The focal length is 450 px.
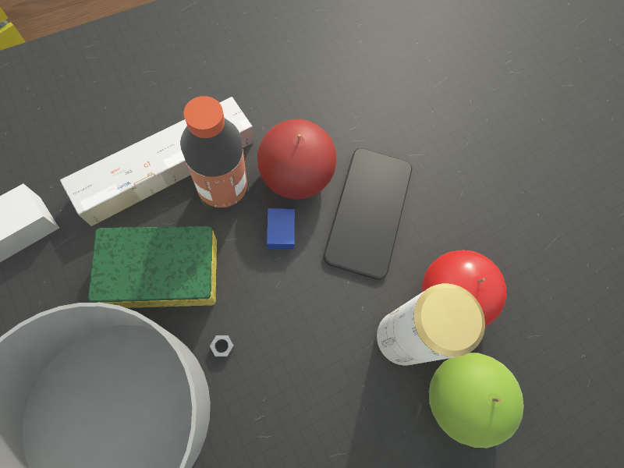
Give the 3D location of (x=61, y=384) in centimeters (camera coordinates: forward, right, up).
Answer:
(40.8, -22.8, -13.6)

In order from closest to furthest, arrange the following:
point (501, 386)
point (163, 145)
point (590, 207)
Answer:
point (501, 386), point (163, 145), point (590, 207)

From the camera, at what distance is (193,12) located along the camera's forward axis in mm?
561

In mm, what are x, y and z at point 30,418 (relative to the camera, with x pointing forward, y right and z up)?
(398, -248, -163)

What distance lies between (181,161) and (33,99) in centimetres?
20.1

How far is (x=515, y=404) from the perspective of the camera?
1.219 ft

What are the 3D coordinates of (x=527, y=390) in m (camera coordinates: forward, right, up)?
(0.443, 0.212, -0.154)

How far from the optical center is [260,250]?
468 mm

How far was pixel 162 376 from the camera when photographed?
0.417m

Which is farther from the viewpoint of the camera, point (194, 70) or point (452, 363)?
point (194, 70)

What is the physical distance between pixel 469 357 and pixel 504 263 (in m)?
0.137

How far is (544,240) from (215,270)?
358 mm

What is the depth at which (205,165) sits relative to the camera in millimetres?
380

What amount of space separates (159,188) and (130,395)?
206mm

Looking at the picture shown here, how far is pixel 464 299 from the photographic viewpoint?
1.080 feet

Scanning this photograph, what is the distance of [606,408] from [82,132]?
615mm

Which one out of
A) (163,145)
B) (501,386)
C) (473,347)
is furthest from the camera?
(163,145)

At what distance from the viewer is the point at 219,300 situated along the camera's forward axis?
1.470 ft

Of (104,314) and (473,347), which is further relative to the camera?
(104,314)

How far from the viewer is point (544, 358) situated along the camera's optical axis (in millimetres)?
455

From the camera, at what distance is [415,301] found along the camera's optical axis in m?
0.336

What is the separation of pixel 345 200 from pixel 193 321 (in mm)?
200

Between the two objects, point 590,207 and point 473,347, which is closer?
point 473,347
